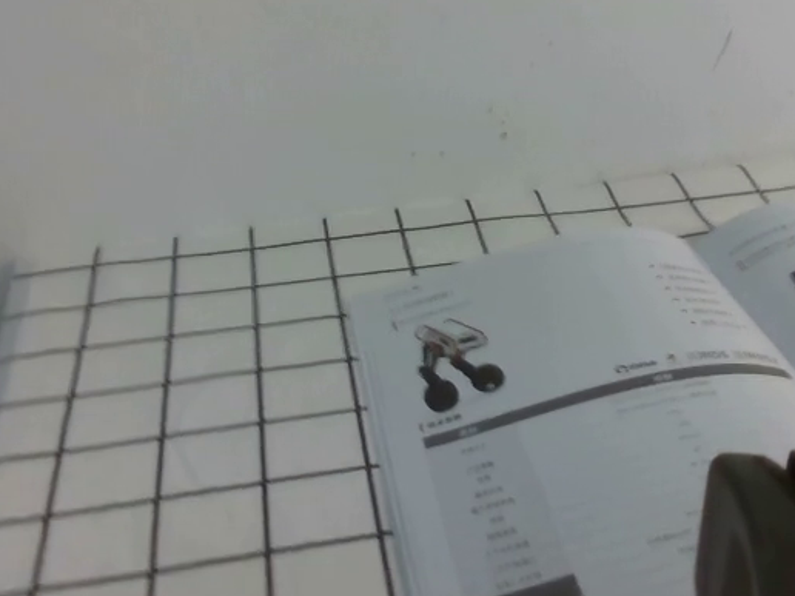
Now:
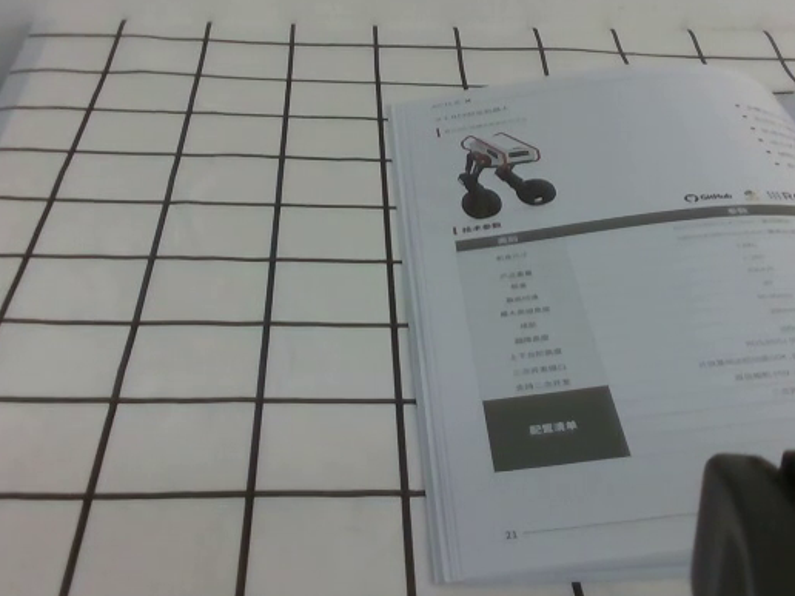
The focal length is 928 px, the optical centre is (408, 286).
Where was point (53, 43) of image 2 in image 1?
[36, 283]
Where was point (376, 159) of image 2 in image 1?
[343, 359]
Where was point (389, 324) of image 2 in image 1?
[375, 534]
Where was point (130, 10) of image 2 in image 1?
[103, 236]
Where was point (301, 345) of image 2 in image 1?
[301, 571]
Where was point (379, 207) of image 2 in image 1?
[352, 409]
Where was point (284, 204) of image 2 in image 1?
[267, 420]
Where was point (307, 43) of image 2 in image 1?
[266, 246]
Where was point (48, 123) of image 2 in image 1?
[45, 370]
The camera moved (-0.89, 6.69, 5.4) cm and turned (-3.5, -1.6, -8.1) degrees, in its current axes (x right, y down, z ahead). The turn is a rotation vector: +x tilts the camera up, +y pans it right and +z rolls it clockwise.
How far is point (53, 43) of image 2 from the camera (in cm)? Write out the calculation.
Match in image 1: (36, 283)
Lens distortion: small
Corrected for the turn = (36, 283) rotated by (3.5, 1.6, 8.1) degrees = (72, 176)
Shift in y = 176 − 43 = 133 px
Pixels from centre = 176 − 286 = -110 px
Depth = (focal length × move down − pixels from centre × move ahead) / shift = (928 × 6.69 − (-110) × 5.4) / 133 = (6208.32 − (-594)) / 133 = 6802.32 / 133 = 51.1 cm
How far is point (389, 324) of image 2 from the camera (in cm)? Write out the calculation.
Match in image 1: (375, 534)
Lens distortion: small
Corrected for the turn = (375, 534) rotated by (3.5, 1.6, 8.1) degrees = (371, 469)
Shift in y = 469 − 324 = 145 px
Pixels from centre = 469 − 286 = 183 px
Depth = (focal length × move down − pixels from centre × move ahead) / shift = (928 × 6.69 − 183 × 5.4) / 145 = (6208.32 − 988.2) / 145 = 5220.12 / 145 = 36.0 cm
